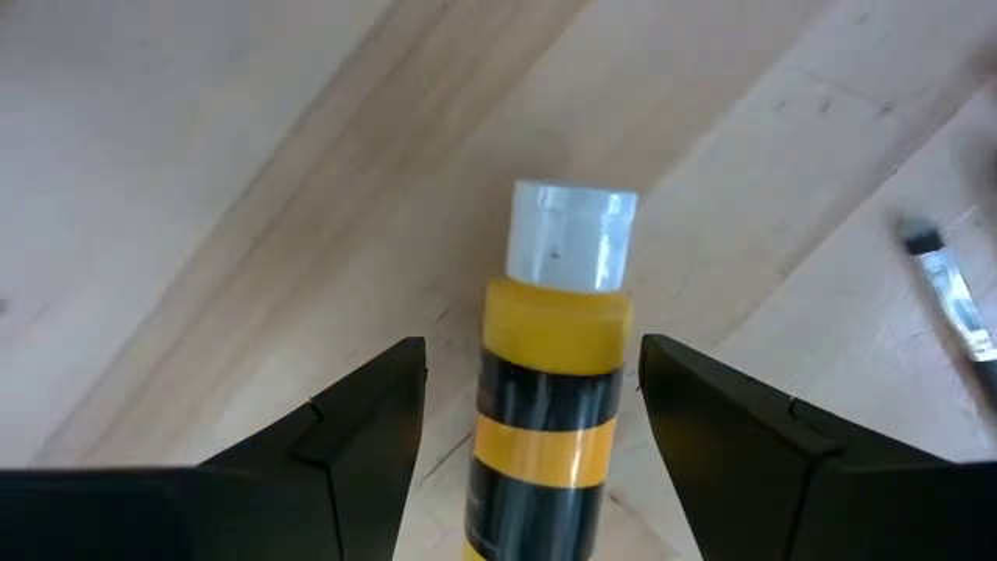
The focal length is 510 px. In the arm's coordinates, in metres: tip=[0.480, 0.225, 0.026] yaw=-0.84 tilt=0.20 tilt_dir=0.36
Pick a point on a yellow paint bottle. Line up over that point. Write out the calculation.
Yellow paint bottle: pixel (555, 396)
Where the gripper would land: (542, 365)
Gap right in the picture: about 0.002 m
Gap up in the picture: about -0.004 m
Picture right, in the arm's axes = (cos(yaw), sin(yaw)) = (cos(-0.84), sin(-0.84)) = (0.667, -0.745)
Picture up, in the arm's axes = (-sin(yaw), cos(yaw)) = (0.745, 0.667)
Move = gap right * picture right + gap up * picture up = 0.002 * (0.667, -0.745) + (-0.004) * (0.745, 0.667) = (-0.002, -0.004) m
New position = tip + move = (0.480, 0.225) + (-0.002, -0.004) = (0.478, 0.221) m
Distance to move = sqrt((-0.002)^2 + (-0.004)^2) = 0.004 m
Already lined up (within 0.02 m)? 0.004 < 0.02, so yes
